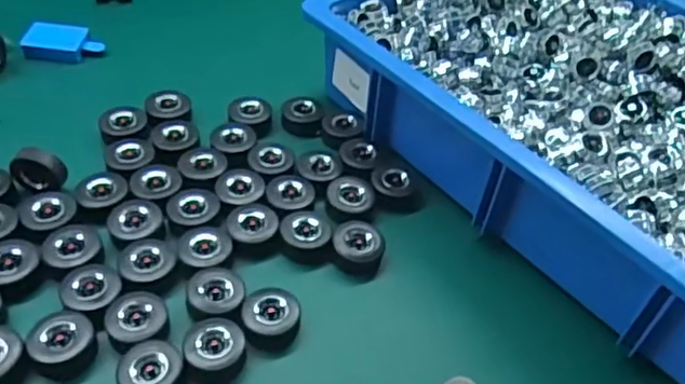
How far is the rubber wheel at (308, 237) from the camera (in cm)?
46.9
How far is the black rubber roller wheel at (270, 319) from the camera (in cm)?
42.0
